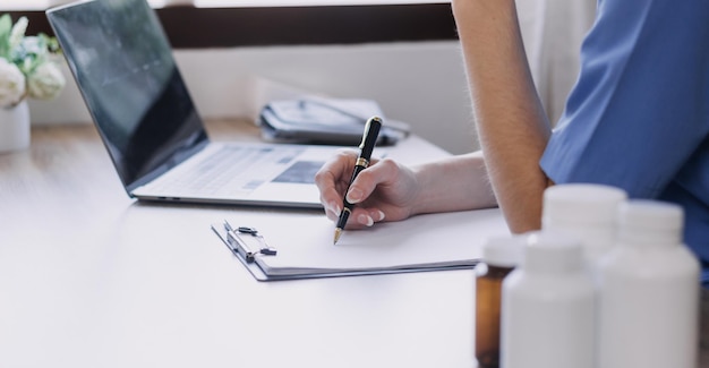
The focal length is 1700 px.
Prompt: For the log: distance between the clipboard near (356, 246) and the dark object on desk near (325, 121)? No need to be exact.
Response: Roughly 0.7 metres in a straight line.

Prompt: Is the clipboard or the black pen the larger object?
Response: That would be the clipboard.

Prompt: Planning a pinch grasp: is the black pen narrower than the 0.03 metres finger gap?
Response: Yep.

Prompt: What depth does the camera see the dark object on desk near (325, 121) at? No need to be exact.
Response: The dark object on desk near (325, 121) sits about 2.4 metres away.

